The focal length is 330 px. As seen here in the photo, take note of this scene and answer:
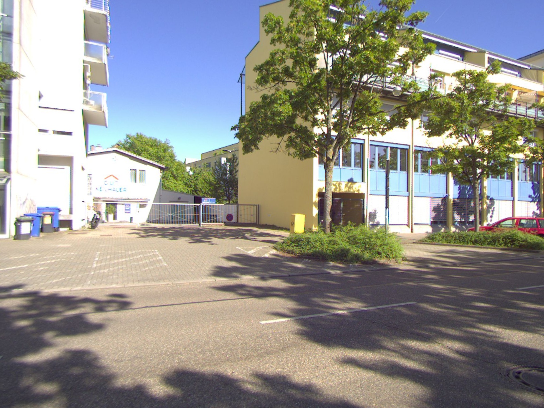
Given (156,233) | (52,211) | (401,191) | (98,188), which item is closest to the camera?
(156,233)

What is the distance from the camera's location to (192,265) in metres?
9.34

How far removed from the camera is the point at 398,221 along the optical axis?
939 inches

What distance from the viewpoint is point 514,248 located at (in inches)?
595

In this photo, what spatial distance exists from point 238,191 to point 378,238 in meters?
22.3

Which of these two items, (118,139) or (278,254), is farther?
(118,139)

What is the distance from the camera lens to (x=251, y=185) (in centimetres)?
2954

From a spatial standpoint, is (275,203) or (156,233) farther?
(275,203)

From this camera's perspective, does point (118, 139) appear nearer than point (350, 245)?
No

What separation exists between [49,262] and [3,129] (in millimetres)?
8563

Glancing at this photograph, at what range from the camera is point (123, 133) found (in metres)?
49.6

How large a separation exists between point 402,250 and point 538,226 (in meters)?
8.06

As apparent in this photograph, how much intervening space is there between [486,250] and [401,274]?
7761 mm

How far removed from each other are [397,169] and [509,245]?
959 cm

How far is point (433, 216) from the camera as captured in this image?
82.8ft

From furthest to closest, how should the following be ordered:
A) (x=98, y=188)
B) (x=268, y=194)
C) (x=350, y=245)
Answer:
(x=98, y=188) → (x=268, y=194) → (x=350, y=245)

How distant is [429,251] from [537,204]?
24.6 m

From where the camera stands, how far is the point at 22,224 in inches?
549

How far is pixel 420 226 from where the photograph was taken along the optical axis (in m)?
24.4

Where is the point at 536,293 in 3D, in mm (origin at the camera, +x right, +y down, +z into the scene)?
(5132, 1680, 6576)

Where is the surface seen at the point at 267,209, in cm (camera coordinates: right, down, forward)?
(-39, 40, 2645)

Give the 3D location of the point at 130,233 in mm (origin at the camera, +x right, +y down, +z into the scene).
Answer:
(-7097, 1423, 16626)

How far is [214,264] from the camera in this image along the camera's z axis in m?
9.56
